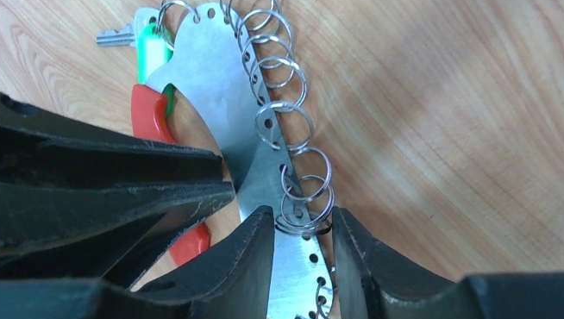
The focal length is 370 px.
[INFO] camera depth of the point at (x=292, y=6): 15.2 centimeters
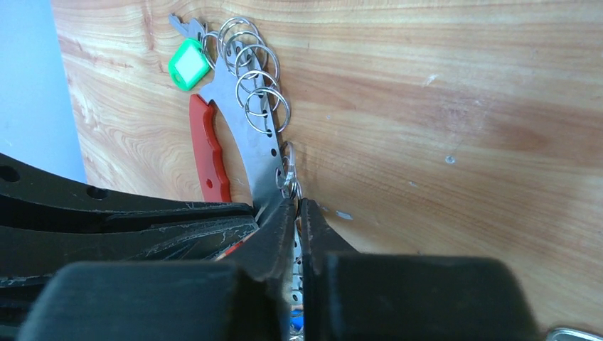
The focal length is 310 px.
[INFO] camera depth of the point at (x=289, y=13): 13.5 centimeters
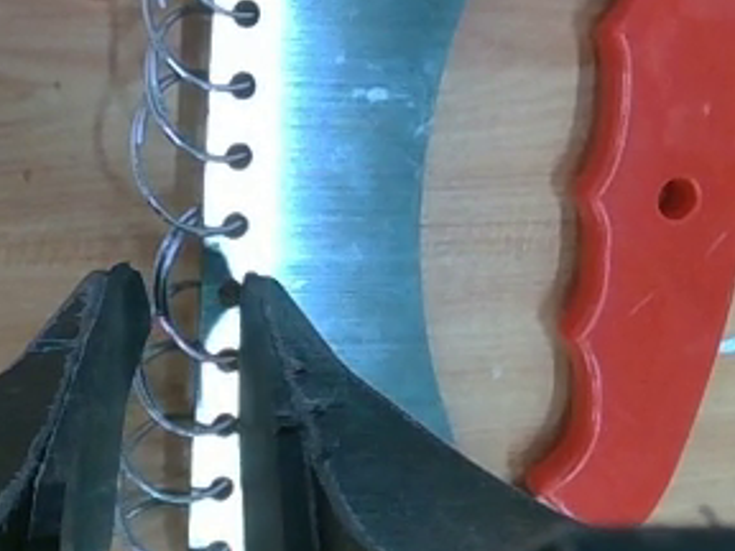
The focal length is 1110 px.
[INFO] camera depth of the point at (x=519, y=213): 17.9 centimeters
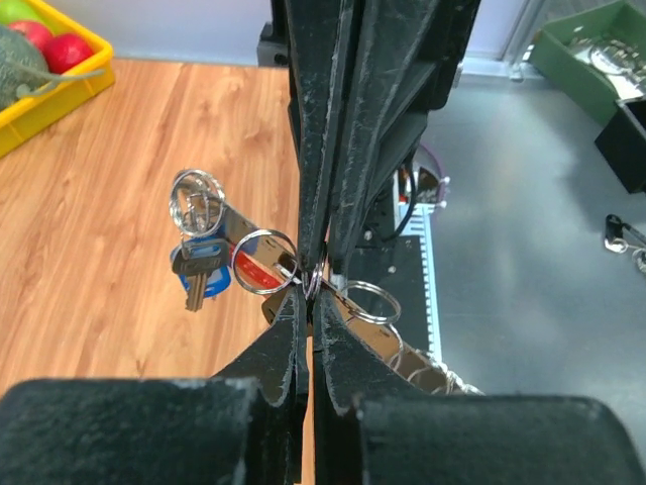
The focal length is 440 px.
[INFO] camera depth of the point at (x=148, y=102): 67.8 centimeters
